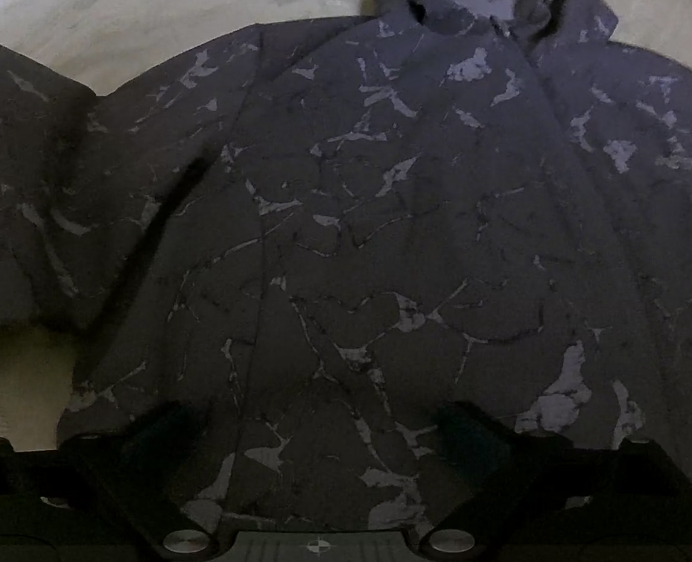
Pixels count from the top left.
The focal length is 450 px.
Q: What is the depth value of the point at (335, 62), in m? Reply in plain English.
A: 0.238 metres, roughly.
Q: what depth is the dark purple hooded jacket located at (383, 217) at
I need it in m. Reply in plain English.
A: 0.173 metres, roughly.
Q: Is it more than 0.3 metres from the camera to the point at (569, 339)?
A: no
Q: So how much further back is the point at (482, 94) than the point at (571, 327), then, in m? Reply in plain English.
A: 0.078 metres more distance.
Q: From the point at (490, 143), how far is the dark purple hooded jacket located at (383, 217), in m? Reply in plain English.
A: roughly 0.074 metres
Q: Range to the point at (187, 404), in m? Reply in plain English.
A: Looks like 0.128 metres.
Q: What is the distance between the point at (482, 94) and the point at (335, 62), measured point to point, in m? Reply in plain English.
A: Around 0.085 metres.
